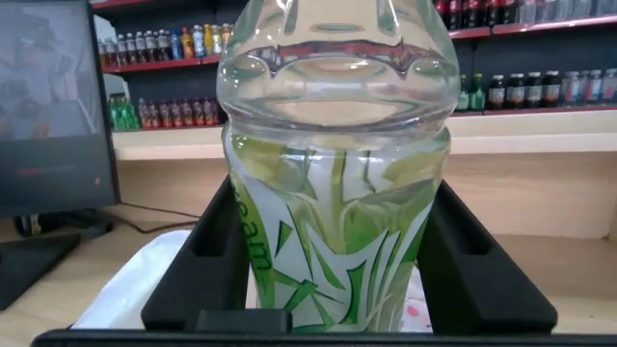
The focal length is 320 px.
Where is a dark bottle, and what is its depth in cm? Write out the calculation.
Position in the image: (551, 82)
Endpoints: (550, 106), (552, 71)
Size in the image = √((552 − 550)² + (106 − 71)²) = 35 px
Physical size ≈ 18.1 cm
Distance = focal length × physical size ÷ size in the image = 320 × 18.1 ÷ 35 = 165.5 cm
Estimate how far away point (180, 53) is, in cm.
185.2
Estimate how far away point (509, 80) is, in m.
1.639
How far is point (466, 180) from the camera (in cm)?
46.6
